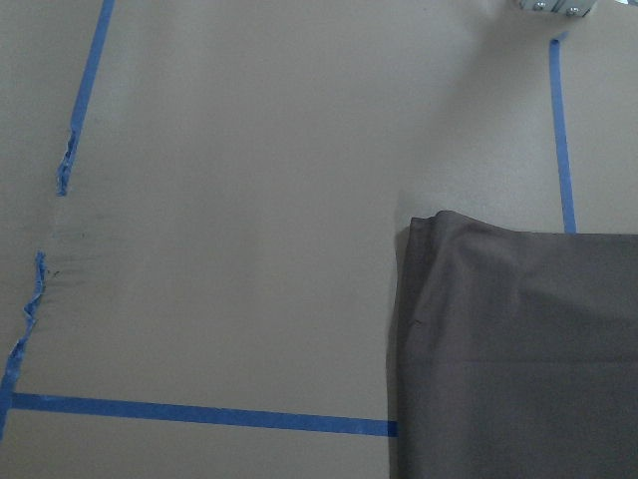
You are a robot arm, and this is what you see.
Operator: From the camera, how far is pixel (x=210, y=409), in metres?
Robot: 0.309 m or so.
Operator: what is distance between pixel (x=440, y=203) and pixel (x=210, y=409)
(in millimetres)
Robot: It's about 229 mm.
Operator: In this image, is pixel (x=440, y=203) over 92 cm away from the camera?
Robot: No
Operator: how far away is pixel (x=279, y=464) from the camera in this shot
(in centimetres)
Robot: The camera is 30.2 cm from pixel (x=279, y=464).
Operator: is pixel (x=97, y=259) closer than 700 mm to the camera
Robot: Yes
